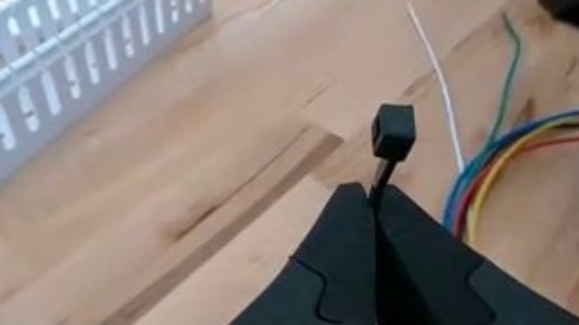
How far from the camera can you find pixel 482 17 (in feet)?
1.234

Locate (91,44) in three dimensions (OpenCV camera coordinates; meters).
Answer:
(-0.100, -0.060, 0.296)

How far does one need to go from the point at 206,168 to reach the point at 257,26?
5.22 inches

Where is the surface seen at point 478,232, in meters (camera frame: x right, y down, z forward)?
(0.081, 0.029, 0.247)

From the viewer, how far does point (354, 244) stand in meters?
0.079

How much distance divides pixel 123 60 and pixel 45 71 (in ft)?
0.176

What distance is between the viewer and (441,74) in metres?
0.330

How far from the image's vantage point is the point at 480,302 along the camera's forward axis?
0.063m

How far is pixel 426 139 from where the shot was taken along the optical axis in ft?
0.951

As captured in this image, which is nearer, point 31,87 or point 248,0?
point 31,87

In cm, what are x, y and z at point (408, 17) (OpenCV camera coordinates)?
(7.9, -9.7, 37.8)

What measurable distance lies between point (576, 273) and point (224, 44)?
0.766ft

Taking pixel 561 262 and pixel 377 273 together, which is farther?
pixel 561 262

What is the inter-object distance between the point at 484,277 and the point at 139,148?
24.3 centimetres

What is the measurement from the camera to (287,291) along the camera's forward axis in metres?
0.067

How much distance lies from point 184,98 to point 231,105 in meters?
0.027

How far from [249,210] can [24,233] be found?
9.5 cm

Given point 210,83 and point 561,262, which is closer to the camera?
point 561,262

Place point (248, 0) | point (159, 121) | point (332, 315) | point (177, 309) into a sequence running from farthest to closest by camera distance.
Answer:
point (248, 0) → point (159, 121) → point (177, 309) → point (332, 315)

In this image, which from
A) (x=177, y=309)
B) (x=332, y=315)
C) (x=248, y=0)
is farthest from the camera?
(x=248, y=0)

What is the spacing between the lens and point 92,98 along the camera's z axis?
1.015 ft

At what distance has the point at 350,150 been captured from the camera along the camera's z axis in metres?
0.286

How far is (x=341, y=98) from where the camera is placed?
31.7 centimetres
